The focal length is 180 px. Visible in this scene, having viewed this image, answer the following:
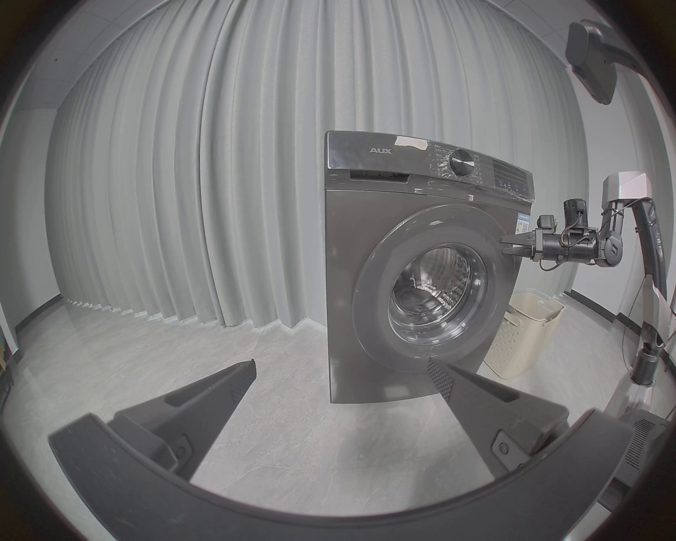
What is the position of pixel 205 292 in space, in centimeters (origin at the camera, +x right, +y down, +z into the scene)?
(-79.4, 13.7, 96.0)

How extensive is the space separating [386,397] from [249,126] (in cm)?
132.9

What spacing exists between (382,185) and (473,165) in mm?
220

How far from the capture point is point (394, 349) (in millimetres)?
494

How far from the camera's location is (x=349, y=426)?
20.34 inches

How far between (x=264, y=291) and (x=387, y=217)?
0.862 meters

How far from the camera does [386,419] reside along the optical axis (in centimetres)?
53.3

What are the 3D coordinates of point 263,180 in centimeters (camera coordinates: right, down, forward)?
(-36.2, -44.0, 80.6)

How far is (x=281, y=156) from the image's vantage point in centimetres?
75.1

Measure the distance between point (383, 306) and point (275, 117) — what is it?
0.914 meters

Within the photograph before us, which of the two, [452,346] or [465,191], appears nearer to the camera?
[465,191]

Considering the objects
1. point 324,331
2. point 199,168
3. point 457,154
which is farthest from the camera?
point 324,331

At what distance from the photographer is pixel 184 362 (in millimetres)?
711

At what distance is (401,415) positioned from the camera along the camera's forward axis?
1.774ft

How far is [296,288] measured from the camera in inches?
39.93

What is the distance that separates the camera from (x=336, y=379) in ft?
1.753

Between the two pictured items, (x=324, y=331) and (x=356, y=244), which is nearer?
(x=356, y=244)

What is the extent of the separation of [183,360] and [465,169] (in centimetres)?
134.1

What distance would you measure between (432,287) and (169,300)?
156.2 centimetres

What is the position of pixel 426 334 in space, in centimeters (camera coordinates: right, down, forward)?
(28.1, 20.1, 52.3)

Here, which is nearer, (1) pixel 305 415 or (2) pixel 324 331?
(1) pixel 305 415

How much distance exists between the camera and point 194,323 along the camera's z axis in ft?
3.343

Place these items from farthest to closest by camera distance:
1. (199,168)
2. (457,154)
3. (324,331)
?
(324,331) > (199,168) > (457,154)
